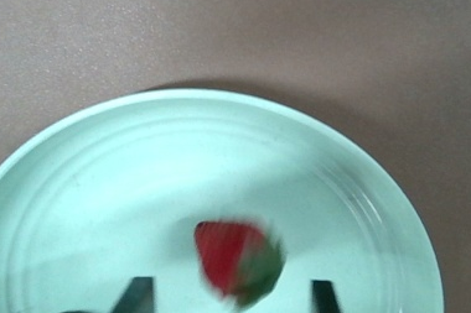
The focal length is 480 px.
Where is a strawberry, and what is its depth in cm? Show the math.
Pixel: (236, 262)
Opposite edges: (212, 287), (258, 226)
Size in the image = √((258 - 212)² + (287 - 226)²) = 76 px
Actual size ≈ 2.9 cm
Distance from the camera = focal length · actual size / size in the image = 480 · 2.9 / 76 = 18.3 cm
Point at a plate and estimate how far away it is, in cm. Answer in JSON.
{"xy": [24, 210], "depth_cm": 19.2}
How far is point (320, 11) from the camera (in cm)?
18.8
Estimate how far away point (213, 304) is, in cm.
21.3
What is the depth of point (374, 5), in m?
0.188
